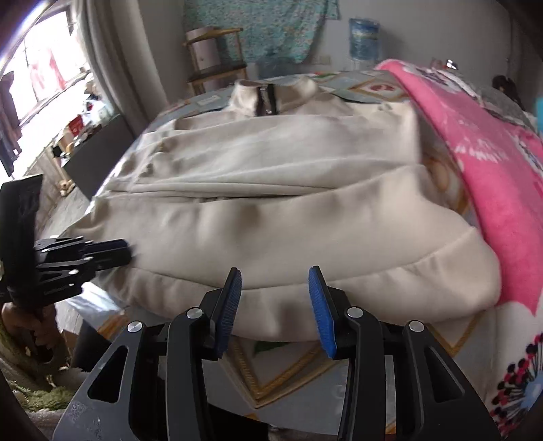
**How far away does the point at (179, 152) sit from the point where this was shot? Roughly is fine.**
27 centimetres

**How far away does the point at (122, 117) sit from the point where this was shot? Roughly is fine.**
104 centimetres

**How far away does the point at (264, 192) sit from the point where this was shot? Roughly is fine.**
19 centimetres

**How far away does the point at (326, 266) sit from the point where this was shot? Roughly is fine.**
15 centimetres

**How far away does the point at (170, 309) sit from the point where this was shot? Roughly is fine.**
14 centimetres

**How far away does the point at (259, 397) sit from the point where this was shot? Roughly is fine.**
11 centimetres

